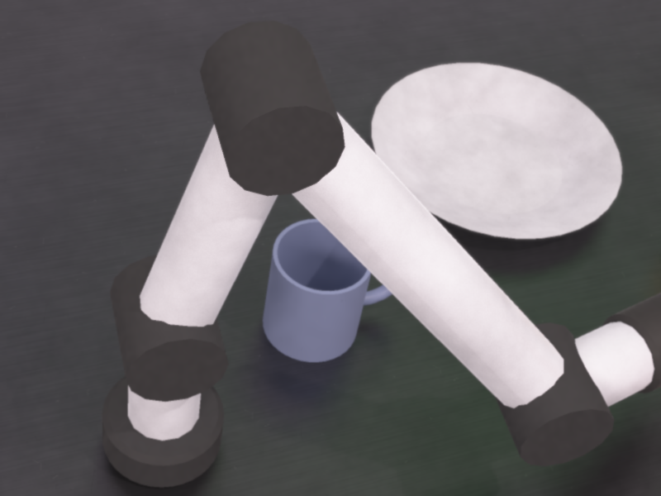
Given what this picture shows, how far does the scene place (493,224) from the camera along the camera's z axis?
994 millimetres

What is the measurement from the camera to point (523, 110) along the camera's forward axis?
110.7 centimetres

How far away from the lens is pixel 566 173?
1062 millimetres

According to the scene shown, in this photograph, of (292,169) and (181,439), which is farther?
(181,439)

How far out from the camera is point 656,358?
768 mm

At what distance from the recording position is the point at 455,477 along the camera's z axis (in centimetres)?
83.8

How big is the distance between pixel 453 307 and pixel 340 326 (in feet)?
0.65

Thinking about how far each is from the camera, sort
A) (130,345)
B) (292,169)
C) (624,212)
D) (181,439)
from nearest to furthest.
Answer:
(292,169)
(130,345)
(181,439)
(624,212)

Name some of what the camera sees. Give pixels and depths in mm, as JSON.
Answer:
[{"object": "plate", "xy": [497, 150], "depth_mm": 1072}]

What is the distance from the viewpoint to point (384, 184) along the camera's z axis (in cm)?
64.0

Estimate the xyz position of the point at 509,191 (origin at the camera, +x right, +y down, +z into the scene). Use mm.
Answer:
(156, -49, 1038)

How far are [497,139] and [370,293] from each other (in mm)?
250

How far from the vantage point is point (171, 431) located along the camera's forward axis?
0.78 m

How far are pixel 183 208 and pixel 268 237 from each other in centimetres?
31.2

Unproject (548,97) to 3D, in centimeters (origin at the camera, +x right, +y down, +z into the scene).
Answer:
(20.3, -14.0, 110.9)

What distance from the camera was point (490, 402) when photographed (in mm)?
887

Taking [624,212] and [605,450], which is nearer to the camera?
[605,450]

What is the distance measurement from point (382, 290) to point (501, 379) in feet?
0.69
